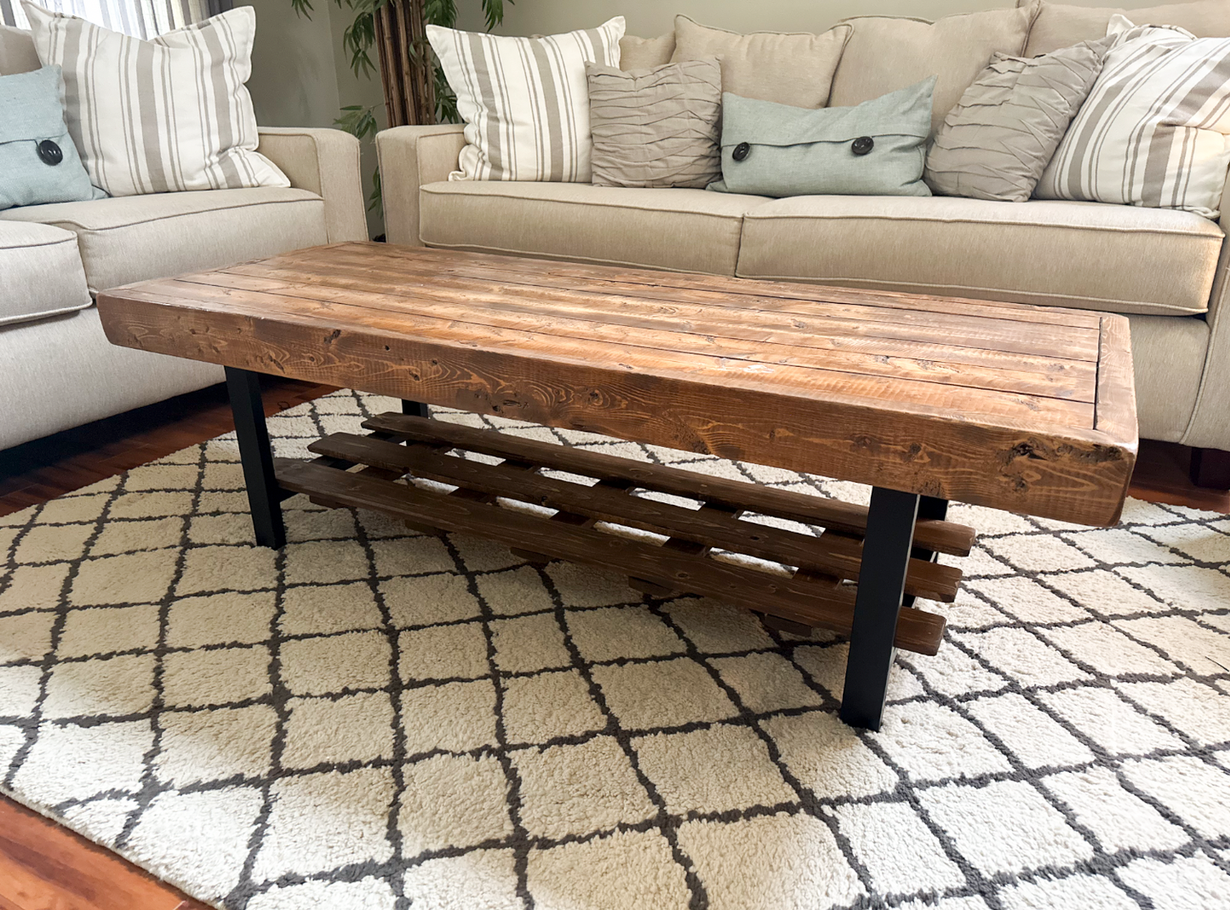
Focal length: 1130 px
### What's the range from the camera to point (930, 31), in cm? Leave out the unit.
265.1

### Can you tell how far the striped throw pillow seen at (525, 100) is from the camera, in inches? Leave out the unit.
109.6

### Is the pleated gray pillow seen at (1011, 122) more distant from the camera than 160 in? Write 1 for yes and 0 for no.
0

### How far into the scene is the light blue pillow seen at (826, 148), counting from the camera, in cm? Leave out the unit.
256.0

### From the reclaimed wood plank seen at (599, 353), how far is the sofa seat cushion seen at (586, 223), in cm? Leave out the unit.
107.4

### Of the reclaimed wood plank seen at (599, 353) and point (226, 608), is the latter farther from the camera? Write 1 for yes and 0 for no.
1

